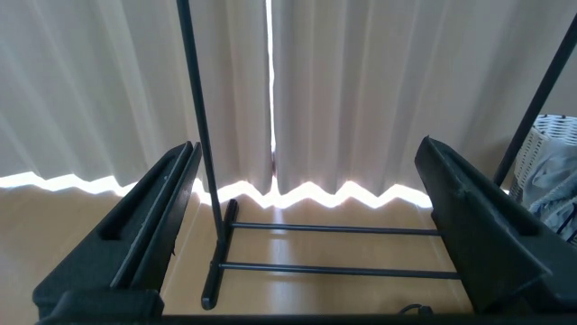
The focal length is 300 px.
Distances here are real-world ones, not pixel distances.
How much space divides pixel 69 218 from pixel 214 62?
0.750 m

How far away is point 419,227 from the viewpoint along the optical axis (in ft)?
3.269

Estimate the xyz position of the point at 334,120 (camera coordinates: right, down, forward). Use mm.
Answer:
(148, -136, 929)

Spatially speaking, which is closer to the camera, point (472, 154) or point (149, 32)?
point (149, 32)

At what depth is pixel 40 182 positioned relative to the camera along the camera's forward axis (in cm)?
117.6

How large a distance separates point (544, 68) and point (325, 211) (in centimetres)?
75.8

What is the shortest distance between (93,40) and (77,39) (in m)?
0.040

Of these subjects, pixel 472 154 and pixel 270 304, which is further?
pixel 472 154

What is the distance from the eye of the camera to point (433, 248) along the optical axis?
0.931 m

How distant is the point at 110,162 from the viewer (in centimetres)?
108.9

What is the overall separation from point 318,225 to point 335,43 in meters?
0.578

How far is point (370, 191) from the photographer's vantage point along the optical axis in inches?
43.06

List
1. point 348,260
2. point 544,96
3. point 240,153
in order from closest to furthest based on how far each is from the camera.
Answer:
point 544,96 → point 348,260 → point 240,153

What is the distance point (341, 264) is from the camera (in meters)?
0.898

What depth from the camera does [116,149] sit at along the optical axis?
1.056 m

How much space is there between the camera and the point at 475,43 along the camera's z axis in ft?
2.574

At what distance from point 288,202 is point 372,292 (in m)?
0.416

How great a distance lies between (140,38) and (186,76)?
0.507 ft

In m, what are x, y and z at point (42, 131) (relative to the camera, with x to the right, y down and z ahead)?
(-0.872, -0.118, 1.051)

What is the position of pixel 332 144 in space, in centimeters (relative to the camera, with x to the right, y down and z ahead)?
(15.0, -6.3, 97.9)

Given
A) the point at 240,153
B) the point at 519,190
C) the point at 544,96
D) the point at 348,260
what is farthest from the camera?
the point at 240,153

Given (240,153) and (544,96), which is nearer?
(544,96)

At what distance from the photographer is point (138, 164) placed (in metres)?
1.119
